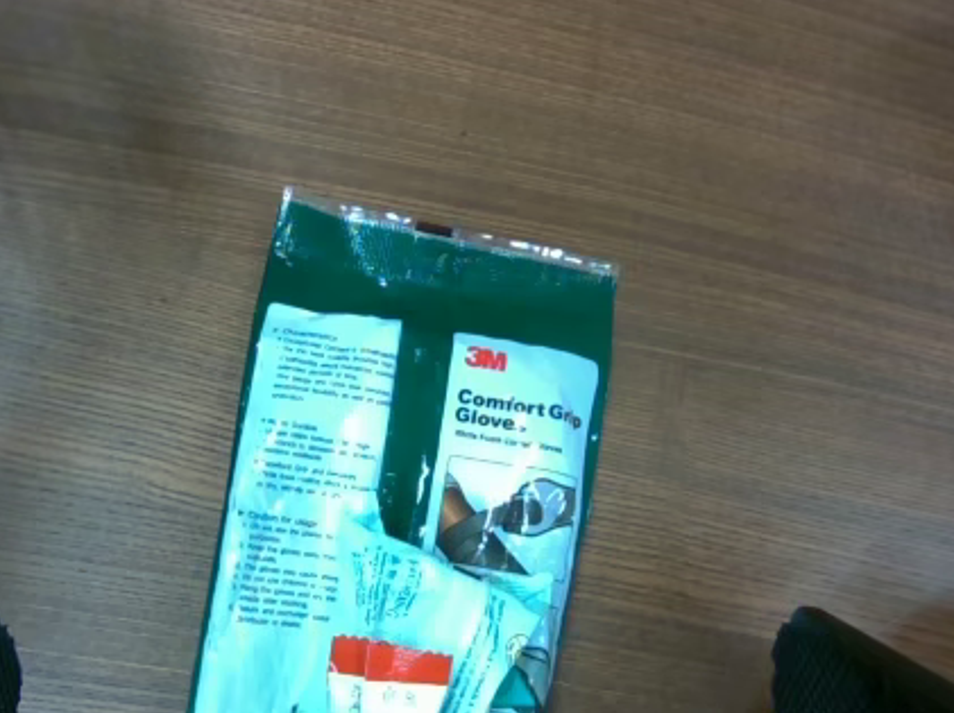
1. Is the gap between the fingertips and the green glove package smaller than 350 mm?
Yep.
